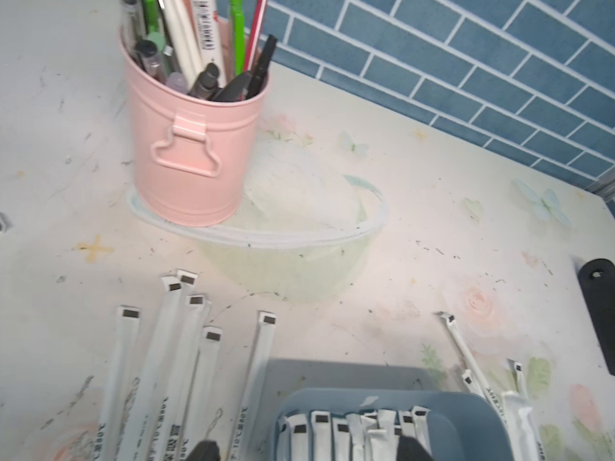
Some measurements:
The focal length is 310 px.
Query: How much lateral travel brings the tool tip in line with the pink cup, in inches? Leave out the unit. Positive means right.
Result: -2.8
Query: How far from the camera would you say the pink cup is, in inches? Leave out the unit.
Result: 7.7
